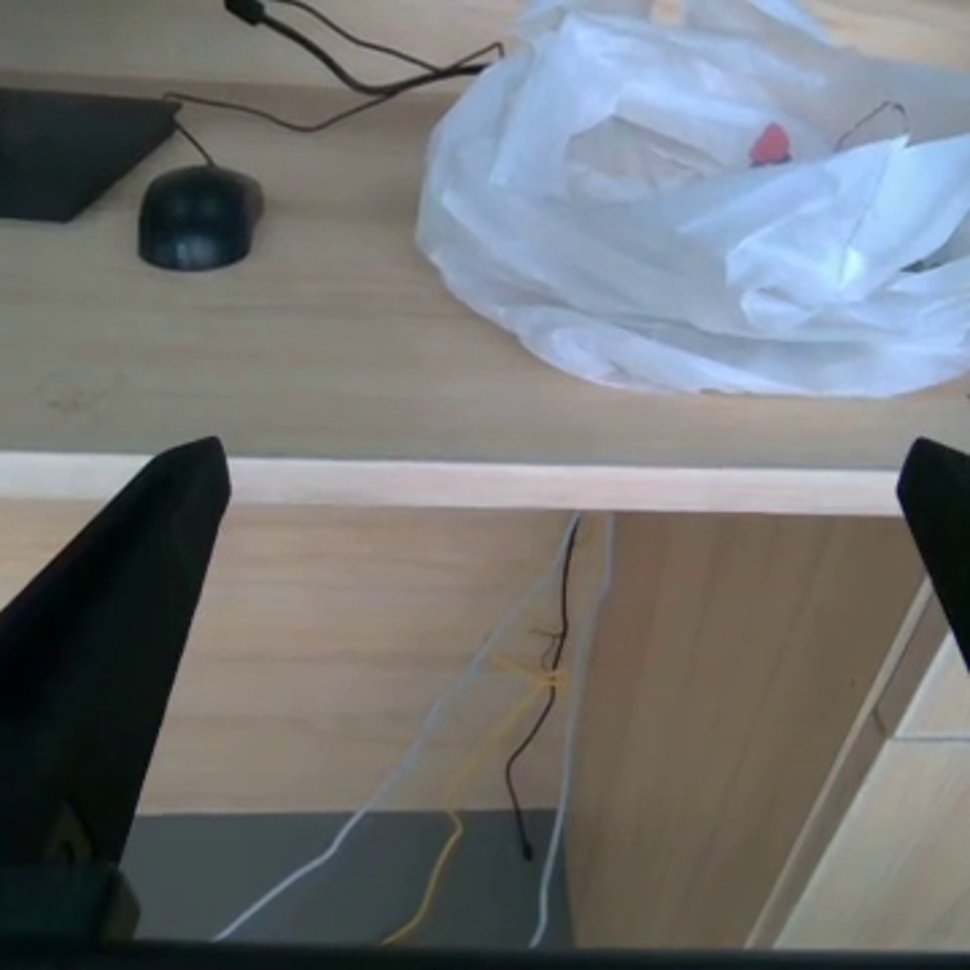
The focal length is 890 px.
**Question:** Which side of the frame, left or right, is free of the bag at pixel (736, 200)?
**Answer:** left

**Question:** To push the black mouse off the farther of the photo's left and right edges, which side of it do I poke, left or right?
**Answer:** left

